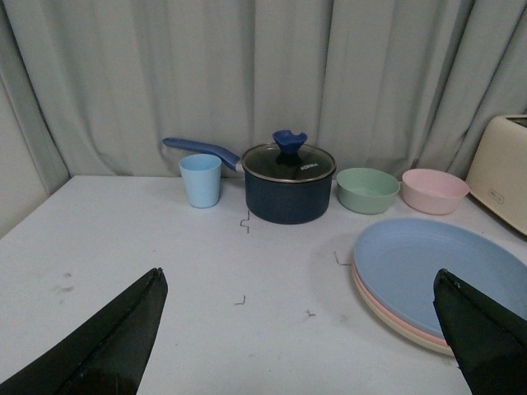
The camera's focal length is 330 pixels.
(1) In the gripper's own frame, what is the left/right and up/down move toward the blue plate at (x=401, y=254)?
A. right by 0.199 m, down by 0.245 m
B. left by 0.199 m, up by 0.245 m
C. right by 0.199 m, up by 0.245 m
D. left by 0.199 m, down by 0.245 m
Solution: A. right by 0.199 m, down by 0.245 m
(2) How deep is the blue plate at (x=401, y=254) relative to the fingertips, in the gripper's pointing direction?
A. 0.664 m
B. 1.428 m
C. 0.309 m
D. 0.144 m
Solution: C. 0.309 m
